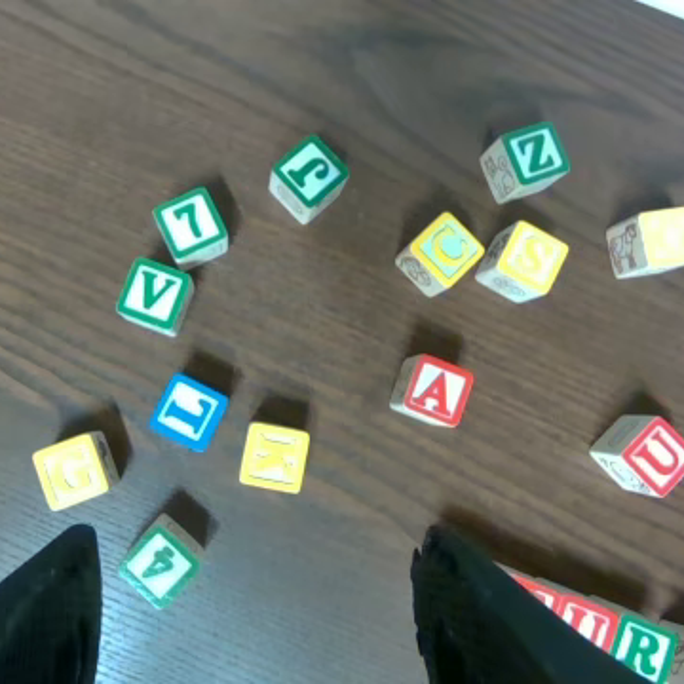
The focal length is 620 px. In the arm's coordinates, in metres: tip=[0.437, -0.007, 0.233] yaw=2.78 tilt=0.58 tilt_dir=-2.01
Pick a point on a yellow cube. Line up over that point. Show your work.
Yellow cube: at (272, 462)
Spot straight below the gripper: (227, 460)
Gap right in the picture ≈ 0.022 m
Gap up in the picture ≈ 0.001 m
Picture right, in the arm's axes = (cos(yaw), sin(yaw)) = (cos(2.78), sin(2.78)) = (-0.935, 0.354)
Picture up, in the arm's axes = (-sin(yaw), cos(yaw)) = (-0.354, -0.935)
Move = gap right × picture right + gap up × picture up = 0.022 × (-0.935, 0.354) + 0.001 × (-0.354, -0.935) = (-0.021, 0.007) m
Target = tip + move = (0.437, -0.007) + (-0.021, 0.007) = (0.416, 0.000) m
Distance to move = √((-0.021)² + 0.007²) = 0.022 m
Lined up before moving (within 0.02 m)? 0.022 ≥ 0.02, so no
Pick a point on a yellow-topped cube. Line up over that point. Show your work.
Yellow-topped cube: at (73, 464)
Spot straight below the gripper: (227, 460)
Gap right in the picture ≈ -0.075 m
Gap up in the picture ≈ 0.000 m
Picture right, in the arm's axes = (cos(yaw), sin(yaw)) = (cos(2.78), sin(2.78)) = (-0.935, 0.354)
Picture up, in the arm's axes = (-sin(yaw), cos(yaw)) = (-0.354, -0.935)
Move = gap right × picture right + gap up × picture up = -0.075 × (-0.935, 0.354) + 0.000 × (-0.354, -0.935) = (0.070, -0.027) m
Target = tip + move = (0.437, -0.007) + (0.070, -0.027) = (0.507, -0.034) m
Distance to move = √(0.070² + (-0.027)²) = 0.075 m
Lined up before moving (within 0.02 m)? 0.075 ≥ 0.02, so no
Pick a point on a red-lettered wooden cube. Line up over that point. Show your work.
Red-lettered wooden cube: at (643, 455)
Spot straight below the gripper: (227, 460)
Gap right in the picture ≈ 0.210 m
Gap up in the picture ≈ 0.006 m
Picture right, in the arm's axes = (cos(yaw), sin(yaw)) = (cos(2.78), sin(2.78)) = (-0.935, 0.354)
Picture up, in the arm's axes = (-sin(yaw), cos(yaw)) = (-0.354, -0.935)
Move = gap right × picture right + gap up × picture up = 0.210 × (-0.935, 0.354) + 0.006 × (-0.354, -0.935) = (-0.198, 0.069) m
Target = tip + move = (0.437, -0.007) + (-0.198, 0.069) = (0.239, 0.062) m
Distance to move = √((-0.198)² + 0.069²) = 0.210 m
Lined up before moving (within 0.02 m)? 0.210 ≥ 0.02, so no
